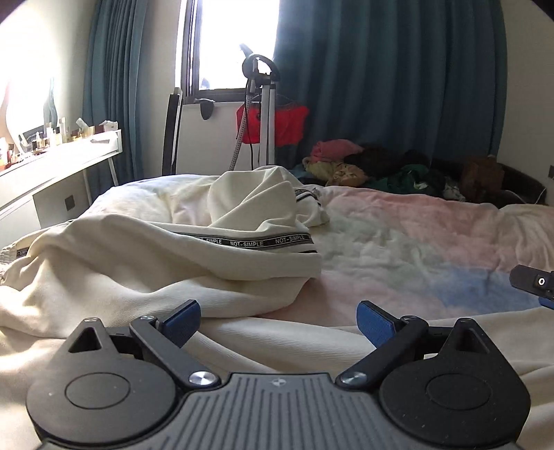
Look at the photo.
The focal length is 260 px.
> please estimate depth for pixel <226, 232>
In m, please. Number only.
0.289
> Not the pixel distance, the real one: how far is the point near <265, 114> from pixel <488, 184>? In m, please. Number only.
1.398
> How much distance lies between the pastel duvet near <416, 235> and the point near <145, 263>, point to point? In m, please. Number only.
0.453
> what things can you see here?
bed, cream fabric, curtains, window, white desk, pile of clothes, black gripper
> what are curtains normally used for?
they're used to block light and give privacy at a window.
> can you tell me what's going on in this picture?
a black two-fingered gripper is in front of a bed with cream fabric spread over it, with more clothes piled at the back near a curtained window.
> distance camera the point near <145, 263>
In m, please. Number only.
0.261
